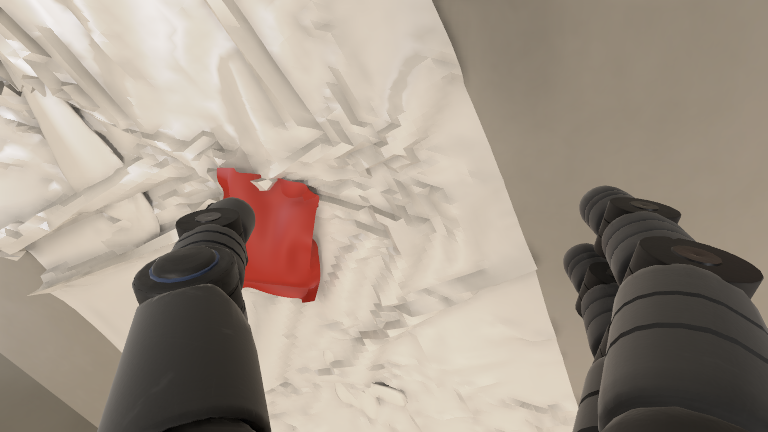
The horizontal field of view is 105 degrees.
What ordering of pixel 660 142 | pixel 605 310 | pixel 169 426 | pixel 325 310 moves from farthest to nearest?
pixel 325 310 > pixel 660 142 > pixel 605 310 > pixel 169 426

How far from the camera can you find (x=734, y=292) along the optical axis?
0.209ft

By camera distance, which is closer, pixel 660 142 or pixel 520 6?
pixel 520 6

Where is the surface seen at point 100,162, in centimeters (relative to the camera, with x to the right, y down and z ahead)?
(-34.6, -6.5, 36.6)

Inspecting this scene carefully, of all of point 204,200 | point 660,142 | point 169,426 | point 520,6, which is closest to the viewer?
point 169,426

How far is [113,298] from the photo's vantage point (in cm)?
47.0

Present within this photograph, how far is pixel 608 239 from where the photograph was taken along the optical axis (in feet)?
0.350

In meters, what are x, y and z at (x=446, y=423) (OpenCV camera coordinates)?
(0.110, 0.365, 0.527)

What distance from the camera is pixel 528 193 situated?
35.1cm

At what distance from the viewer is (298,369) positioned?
1.648 ft

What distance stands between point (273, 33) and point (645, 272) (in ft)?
1.149

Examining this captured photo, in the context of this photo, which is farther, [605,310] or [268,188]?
[268,188]

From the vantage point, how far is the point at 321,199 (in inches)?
14.17

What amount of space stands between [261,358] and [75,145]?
37.2 centimetres

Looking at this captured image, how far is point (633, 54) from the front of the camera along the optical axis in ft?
0.946

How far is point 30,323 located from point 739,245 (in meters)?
1.047

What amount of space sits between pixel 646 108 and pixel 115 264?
0.662 meters

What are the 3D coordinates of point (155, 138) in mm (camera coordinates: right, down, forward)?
(-269, -91, 353)

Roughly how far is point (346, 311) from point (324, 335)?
64 millimetres

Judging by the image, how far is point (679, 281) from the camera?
6.6cm

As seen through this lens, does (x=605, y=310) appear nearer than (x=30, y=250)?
Yes

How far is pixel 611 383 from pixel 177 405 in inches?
2.93

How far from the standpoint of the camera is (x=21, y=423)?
123.4 centimetres
